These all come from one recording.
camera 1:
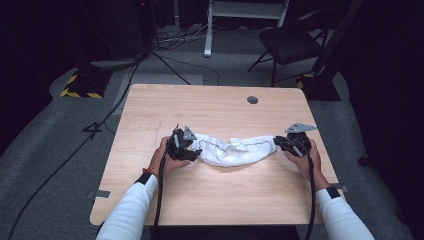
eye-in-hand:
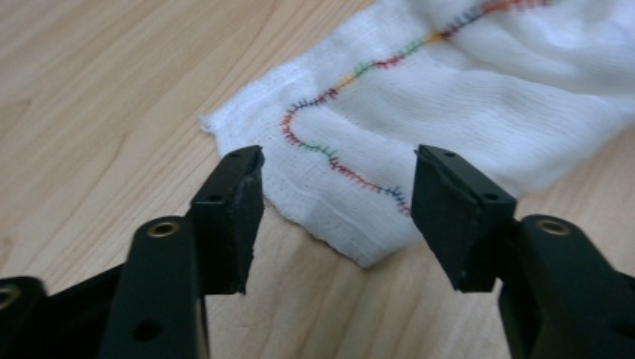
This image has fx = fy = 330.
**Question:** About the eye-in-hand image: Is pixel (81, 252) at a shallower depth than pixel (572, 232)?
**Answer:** No

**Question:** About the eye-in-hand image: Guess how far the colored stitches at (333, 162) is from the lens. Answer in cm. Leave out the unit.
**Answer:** 13.9

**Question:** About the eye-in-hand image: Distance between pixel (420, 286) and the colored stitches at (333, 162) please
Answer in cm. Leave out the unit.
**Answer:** 5.9

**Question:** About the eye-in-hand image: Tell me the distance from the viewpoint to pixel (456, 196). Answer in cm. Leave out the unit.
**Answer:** 7.9

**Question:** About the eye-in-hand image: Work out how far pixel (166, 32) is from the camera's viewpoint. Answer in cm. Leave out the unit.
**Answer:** 18.1

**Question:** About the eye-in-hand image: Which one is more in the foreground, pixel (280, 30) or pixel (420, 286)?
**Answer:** pixel (420, 286)

